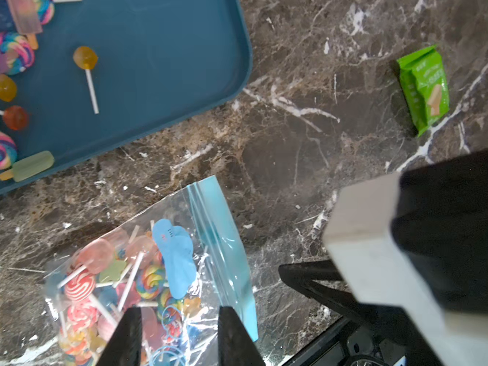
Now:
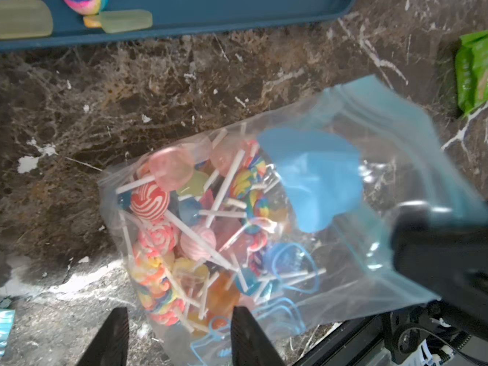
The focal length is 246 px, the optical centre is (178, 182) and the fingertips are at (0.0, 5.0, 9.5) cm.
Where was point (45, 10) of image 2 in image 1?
out of view
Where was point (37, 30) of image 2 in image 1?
out of view
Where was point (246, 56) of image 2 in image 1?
[150, 151]
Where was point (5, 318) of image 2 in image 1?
out of view
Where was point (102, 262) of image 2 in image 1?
[48, 337]
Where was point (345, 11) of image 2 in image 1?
[245, 84]
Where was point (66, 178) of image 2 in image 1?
[10, 282]
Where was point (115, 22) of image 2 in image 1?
[23, 171]
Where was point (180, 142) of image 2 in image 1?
[99, 235]
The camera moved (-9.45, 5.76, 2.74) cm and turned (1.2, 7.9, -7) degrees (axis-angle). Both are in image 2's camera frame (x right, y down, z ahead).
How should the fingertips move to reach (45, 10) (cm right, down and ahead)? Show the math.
Match in image 1: out of view, so can't triangulate
Depth ≈ 11.7 cm
Right of the camera ≈ -6.4 cm
Down from the camera ≈ -7.7 cm
Offset = (right, down, depth) - fingertips = (-6.4, -7.7, 11.7) - (0.0, 5.0, 9.5) = (-6.4, -12.7, 2.2) cm
Between the fingers? no
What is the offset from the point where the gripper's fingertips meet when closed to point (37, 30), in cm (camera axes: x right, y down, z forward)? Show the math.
Match in image 1: out of view, so can't triangulate
Depth ≈ 11.7 cm
Right of the camera ≈ -6.8 cm
Down from the camera ≈ -6.8 cm
Offset = (right, down, depth) - fingertips = (-6.8, -6.8, 11.7) - (0.0, 5.0, 9.5) = (-6.8, -11.8, 2.2) cm
Between the fingers? no
